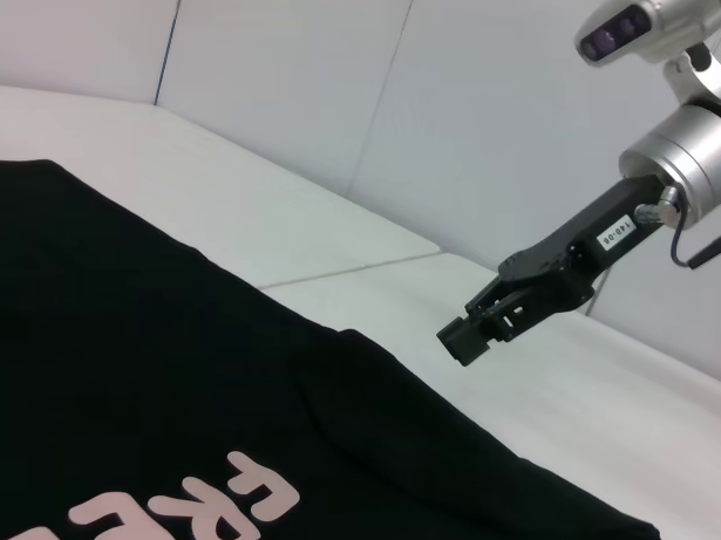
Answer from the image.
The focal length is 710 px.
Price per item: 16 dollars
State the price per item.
The price per item is 16 dollars.
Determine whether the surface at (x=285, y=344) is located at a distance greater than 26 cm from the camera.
Yes.
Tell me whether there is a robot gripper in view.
Yes, there is.
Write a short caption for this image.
Robot gripper above black fabric
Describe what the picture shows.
A black and silver robot arm with a gripper reaches over a white surface where a black fabric item with pale pink lettering is spread out.
